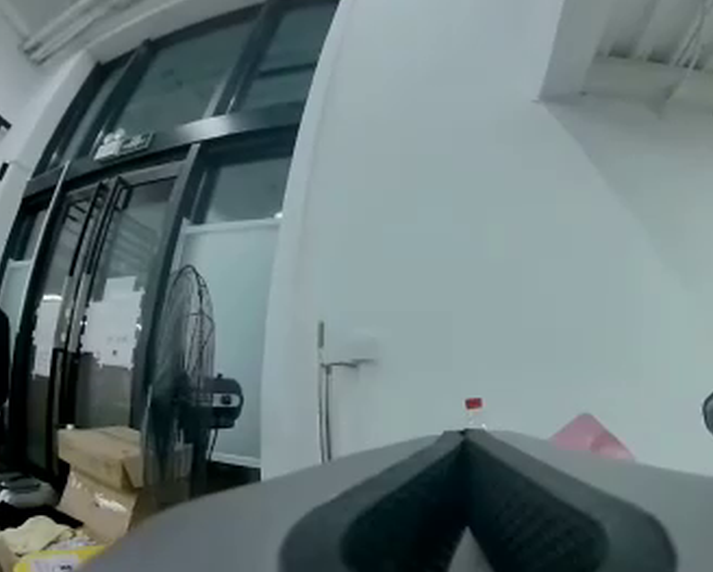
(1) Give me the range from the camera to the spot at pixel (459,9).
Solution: Roughly 1.52 m
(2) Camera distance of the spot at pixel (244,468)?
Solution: Roughly 1.46 m
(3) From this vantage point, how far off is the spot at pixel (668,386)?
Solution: Roughly 0.77 m
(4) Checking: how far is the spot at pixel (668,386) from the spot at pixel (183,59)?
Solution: Roughly 4.30 m
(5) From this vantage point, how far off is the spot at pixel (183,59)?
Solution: Roughly 2.81 m
